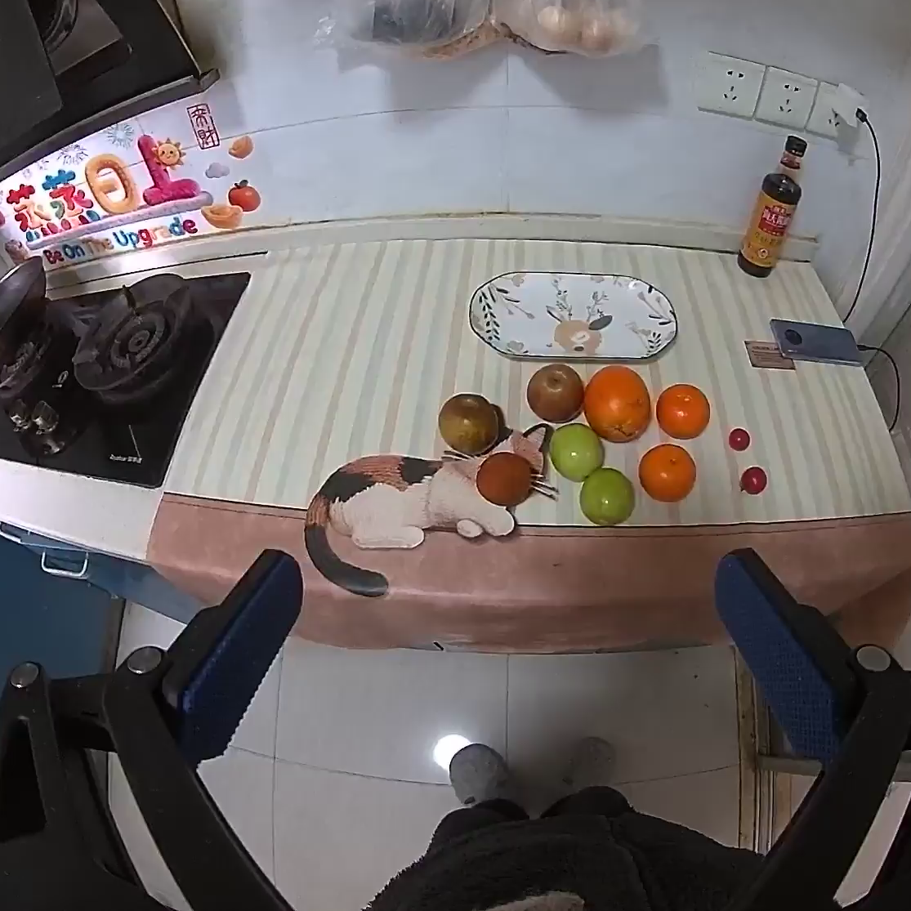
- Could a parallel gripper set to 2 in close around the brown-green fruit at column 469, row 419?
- No
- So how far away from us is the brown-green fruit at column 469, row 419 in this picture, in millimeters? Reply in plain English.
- In this image, the depth of the brown-green fruit at column 469, row 419 is roughly 532 mm.
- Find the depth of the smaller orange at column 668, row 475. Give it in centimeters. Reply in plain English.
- From where the picture was taken, the smaller orange at column 668, row 475 is about 50.4 cm away.
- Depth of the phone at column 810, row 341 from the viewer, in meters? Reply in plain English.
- Along the camera's viewing axis, the phone at column 810, row 341 is 0.657 m out.
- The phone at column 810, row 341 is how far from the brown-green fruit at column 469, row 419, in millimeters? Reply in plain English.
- The brown-green fruit at column 469, row 419 and the phone at column 810, row 341 are 527 mm apart.
